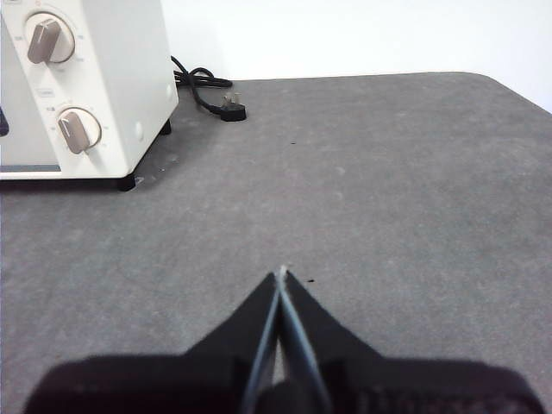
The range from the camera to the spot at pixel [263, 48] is 0.695 m.
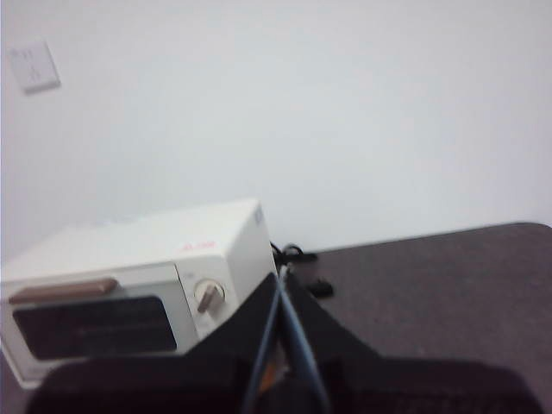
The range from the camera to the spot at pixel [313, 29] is 0.738 m.
